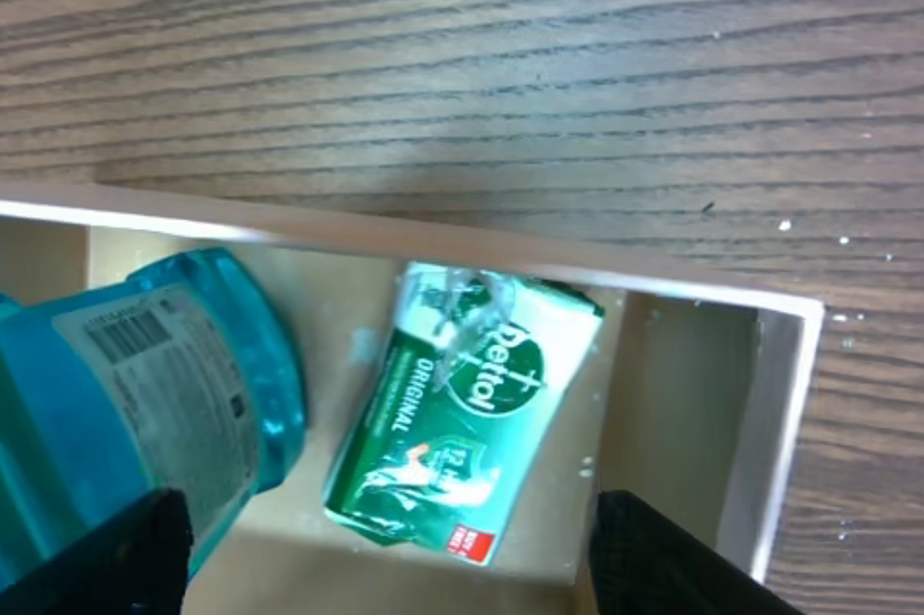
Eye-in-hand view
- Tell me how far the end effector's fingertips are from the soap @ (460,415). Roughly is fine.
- 9 cm.
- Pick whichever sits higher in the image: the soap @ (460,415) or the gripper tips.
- The soap @ (460,415) is higher in the image.
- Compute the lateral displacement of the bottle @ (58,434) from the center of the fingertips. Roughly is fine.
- Close to 5 cm left.
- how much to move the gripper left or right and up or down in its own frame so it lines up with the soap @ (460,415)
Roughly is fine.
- The gripper should go 2 cm right and 3 cm down.
